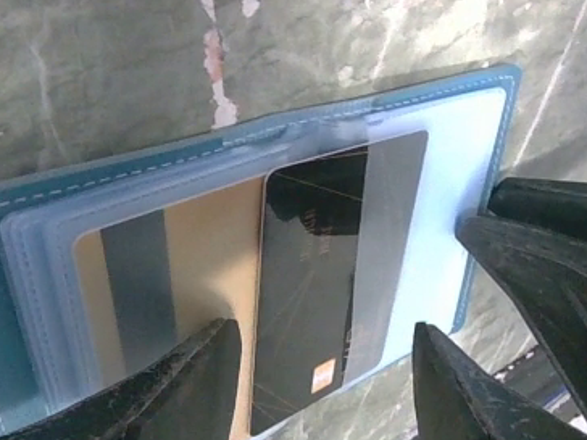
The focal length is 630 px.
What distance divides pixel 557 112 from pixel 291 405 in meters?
0.134

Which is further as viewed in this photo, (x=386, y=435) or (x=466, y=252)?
(x=386, y=435)

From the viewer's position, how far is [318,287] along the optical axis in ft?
0.560

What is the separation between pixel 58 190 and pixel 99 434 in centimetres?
5.2

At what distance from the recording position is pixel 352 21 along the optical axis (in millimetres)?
146

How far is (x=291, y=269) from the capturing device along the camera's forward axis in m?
0.160

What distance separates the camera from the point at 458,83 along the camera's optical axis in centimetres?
17.1

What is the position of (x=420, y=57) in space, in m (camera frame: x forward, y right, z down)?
(0.164, 0.033, -0.042)

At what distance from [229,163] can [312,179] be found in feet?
0.078

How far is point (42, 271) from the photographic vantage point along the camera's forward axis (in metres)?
0.120

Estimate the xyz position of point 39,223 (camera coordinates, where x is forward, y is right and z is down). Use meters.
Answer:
(0.115, -0.044, 0.001)

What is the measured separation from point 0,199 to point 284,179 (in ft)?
0.191

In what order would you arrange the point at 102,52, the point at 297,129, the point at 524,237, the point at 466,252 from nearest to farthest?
the point at 102,52, the point at 297,129, the point at 524,237, the point at 466,252

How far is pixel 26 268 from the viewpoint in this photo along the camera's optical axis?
11.8 cm

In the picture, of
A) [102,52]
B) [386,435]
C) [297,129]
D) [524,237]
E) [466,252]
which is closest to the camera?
[102,52]

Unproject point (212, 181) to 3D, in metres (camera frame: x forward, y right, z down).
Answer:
(0.133, -0.017, -0.008)

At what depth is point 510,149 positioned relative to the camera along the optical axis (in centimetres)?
20.8

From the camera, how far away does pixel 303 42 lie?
142 millimetres

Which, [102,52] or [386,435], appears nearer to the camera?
[102,52]

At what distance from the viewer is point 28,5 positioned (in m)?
0.108

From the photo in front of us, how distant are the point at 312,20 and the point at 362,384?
137 millimetres

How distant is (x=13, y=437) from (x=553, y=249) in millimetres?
140

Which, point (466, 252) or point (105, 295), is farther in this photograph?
point (466, 252)
